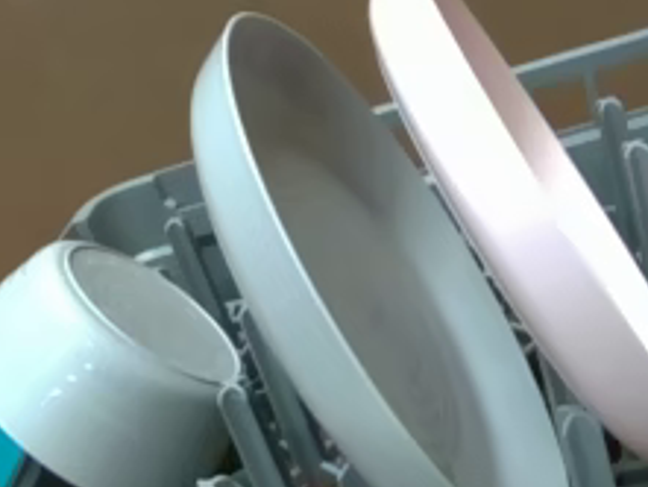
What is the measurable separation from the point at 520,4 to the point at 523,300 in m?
0.381

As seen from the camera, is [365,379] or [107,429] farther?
[107,429]

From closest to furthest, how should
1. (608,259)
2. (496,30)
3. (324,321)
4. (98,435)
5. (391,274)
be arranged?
(324,321) < (98,435) < (391,274) < (608,259) < (496,30)

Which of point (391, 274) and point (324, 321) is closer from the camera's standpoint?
point (324, 321)

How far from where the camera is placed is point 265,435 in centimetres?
32.6

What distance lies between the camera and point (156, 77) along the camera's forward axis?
0.616 metres

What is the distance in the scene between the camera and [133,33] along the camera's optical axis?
605 mm

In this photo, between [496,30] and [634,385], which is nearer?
[634,385]

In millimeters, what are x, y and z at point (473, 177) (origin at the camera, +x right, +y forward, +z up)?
(35, 225, 15)

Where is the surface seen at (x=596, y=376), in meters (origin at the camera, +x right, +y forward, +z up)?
(0.064, 0.229, -0.032)

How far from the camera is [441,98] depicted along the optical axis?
232mm

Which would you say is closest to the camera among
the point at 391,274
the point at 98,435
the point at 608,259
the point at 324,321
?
the point at 324,321

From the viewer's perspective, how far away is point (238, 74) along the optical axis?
27.3cm

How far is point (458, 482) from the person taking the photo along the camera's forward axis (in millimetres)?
284

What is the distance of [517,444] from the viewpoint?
0.322m

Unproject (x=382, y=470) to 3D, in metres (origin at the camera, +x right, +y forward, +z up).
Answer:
(0.013, 0.220, -0.053)

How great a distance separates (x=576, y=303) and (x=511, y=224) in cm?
2.4

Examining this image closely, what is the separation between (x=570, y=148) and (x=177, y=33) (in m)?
0.261

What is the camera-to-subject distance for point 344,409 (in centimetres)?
21.5

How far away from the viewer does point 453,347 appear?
339 millimetres

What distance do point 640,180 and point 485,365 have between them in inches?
5.80

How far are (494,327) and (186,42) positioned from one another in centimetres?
33.4

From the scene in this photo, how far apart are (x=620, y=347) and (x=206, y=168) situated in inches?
4.17
